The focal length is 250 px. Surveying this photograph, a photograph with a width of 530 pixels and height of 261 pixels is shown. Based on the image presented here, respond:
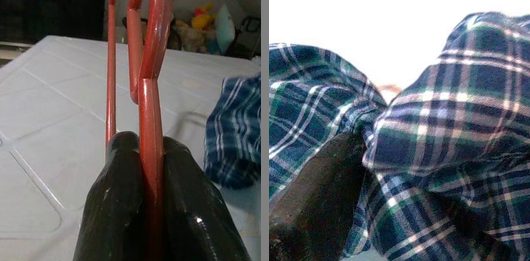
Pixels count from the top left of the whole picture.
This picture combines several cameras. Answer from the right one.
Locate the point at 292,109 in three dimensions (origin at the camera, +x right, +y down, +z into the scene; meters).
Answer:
(-0.043, -0.008, 0.109)

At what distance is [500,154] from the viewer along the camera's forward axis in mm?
78

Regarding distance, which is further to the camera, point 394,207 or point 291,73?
point 291,73

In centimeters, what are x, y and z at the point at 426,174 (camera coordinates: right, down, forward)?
(0.8, 1.3, 7.4)

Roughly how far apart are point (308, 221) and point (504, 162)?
0.211ft

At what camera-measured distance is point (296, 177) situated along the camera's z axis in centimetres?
6.7

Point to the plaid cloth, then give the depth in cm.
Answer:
(476,88), 6.3 cm

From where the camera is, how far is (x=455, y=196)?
8.5 centimetres

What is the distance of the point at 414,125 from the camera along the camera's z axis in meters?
0.06

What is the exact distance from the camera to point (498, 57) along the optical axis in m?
0.07

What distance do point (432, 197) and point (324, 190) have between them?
0.03 meters

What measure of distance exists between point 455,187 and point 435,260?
0.075ft

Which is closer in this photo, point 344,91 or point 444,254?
point 444,254

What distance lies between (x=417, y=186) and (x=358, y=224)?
0.03m

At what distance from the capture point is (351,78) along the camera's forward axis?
0.382ft

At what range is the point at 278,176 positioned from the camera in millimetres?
102

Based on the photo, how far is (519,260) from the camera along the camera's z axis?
0.09 meters

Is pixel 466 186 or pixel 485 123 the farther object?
pixel 466 186
